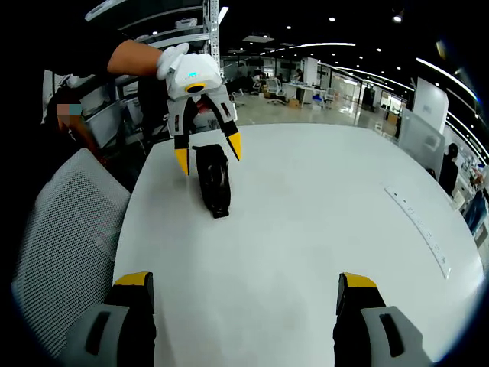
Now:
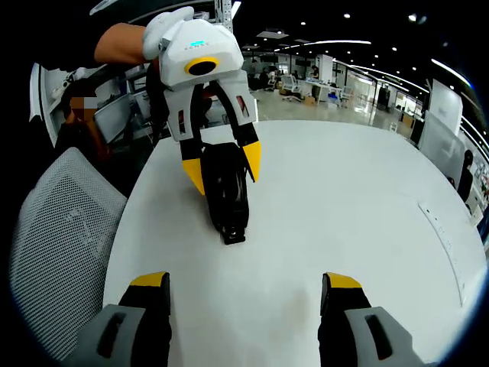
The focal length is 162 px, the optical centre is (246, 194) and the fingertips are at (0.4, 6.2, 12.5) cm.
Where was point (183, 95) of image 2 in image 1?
[180, 103]
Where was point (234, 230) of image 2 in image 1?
[221, 207]
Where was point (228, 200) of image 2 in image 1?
[215, 184]
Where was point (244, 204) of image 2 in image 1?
[228, 187]
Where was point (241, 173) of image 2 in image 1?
[224, 166]
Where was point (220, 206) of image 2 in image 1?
[209, 189]
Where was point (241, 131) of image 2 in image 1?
[226, 126]
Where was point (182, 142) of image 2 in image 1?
[176, 137]
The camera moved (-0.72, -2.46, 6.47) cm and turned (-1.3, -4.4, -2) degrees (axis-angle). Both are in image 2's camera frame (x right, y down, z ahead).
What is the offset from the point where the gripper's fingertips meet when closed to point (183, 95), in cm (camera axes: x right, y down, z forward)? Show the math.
Same point in image 1: (180, 103)
Lens distortion: large, but it has little effect on this depth
Without the rotation = (180, 103) rotated by (1.3, 4.4, 2) degrees = (197, 99)
Shift in x = 197 - 183 = 14 px
Pixels from centre = 197 - 246 = -49 px
Depth = (focal length · move right - pixels from centre · move ahead) / shift = (162 · (-0.72) - (-49) · 6.47) / 14 = (-116.64 - (-317.03)) / 14 = 200.39 / 14 = 14.3 cm
Right of the camera ≈ -6.9 cm
Down from the camera ≈ -10.8 cm
From the fingertips = (right, down, depth) - fingertips = (-6.9, -10.8, 14.3) - (0.4, 6.2, 12.5) = (-7.3, -17.0, 1.8) cm
Would the fingertips close on that exact spot? no
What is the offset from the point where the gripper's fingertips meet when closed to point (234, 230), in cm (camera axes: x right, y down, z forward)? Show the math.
Same point in image 1: (221, 207)
Lens distortion: small
Without the rotation = (221, 207) rotated by (1.3, 4.4, 2) degrees = (233, 203)
Shift in y = 203 - 230 = -27 px
Pixels from centre = 203 - 194 = 9 px
Depth = (focal length · move down - pixels from centre · move ahead) / shift = (162 · (-2.46) - 9 · 6.47) / (-27) = (-398.52 - 58.23) / (-27) = -456.75 / (-27) = 16.9 cm
Right of the camera = (x - centre x) · depth / focal length = (234 - 246) · 16.9 / 162 = -1.3 cm
Down from the camera = (y - centre y) · depth / focal length = (230 - 194) · 16.9 / 162 = 3.8 cm
From the fingertips = (right, down, depth) - fingertips = (-1.3, 3.8, 16.9) - (0.4, 6.2, 12.5) = (-1.7, -2.4, 4.4) cm
Would the fingertips close on that exact spot? no
